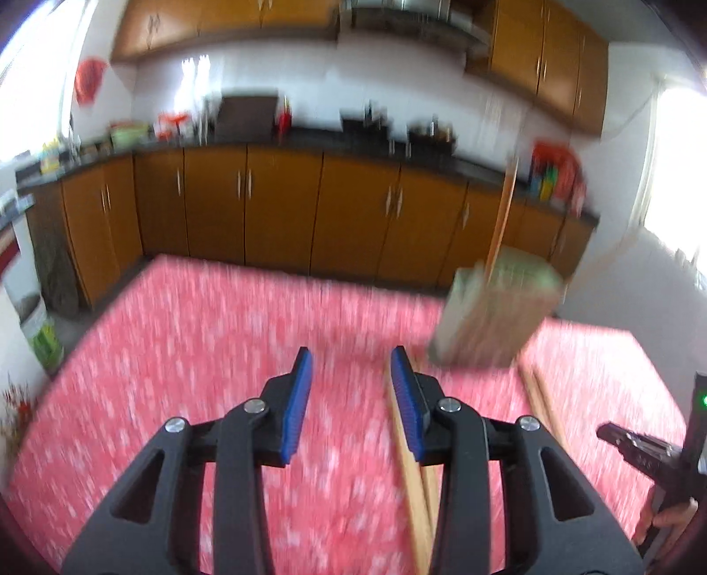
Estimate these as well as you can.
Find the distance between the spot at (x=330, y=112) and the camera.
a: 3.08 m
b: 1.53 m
b: 1.53 m

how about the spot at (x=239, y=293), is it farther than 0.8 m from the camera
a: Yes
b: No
b: No

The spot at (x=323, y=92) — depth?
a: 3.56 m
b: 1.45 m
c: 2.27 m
b: 1.45 m

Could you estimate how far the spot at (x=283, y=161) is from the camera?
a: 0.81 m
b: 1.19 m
b: 1.19 m

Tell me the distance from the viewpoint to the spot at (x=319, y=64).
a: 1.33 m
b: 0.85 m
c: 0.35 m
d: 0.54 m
a: 1.33 m

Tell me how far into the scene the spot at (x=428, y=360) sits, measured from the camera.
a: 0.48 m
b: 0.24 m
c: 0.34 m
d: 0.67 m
c: 0.34 m

